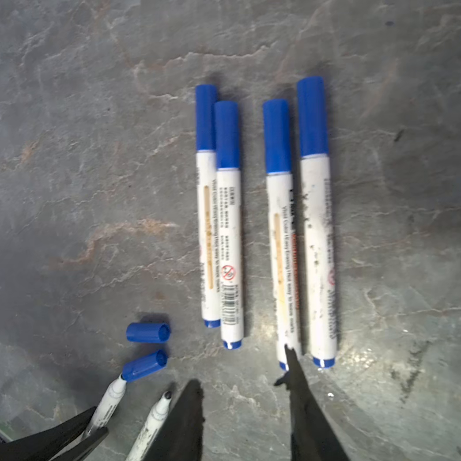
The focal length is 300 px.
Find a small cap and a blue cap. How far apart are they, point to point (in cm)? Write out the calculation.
Small cap: at (150, 364), depth ≈ 22.1 cm
Blue cap: at (309, 88), depth ≈ 14.0 cm
Difference across the image ≈ 18.7 cm
Depth difference = 22.1 − 14.0 = 8.1 cm
Straight-line distance = √(difference across the image² + depth difference²) = √(18.7² + 8.1²) = 20.4 cm
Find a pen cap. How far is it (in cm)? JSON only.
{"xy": [206, 91], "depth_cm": 16.8}
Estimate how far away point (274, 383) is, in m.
0.188
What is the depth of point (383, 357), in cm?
15.4
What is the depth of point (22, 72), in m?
0.265
